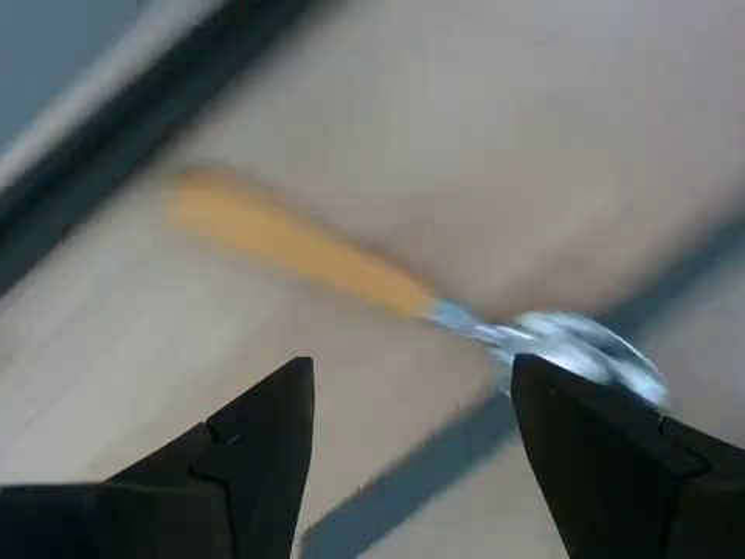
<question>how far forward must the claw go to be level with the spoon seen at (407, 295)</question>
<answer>6.8 centimeters.</answer>
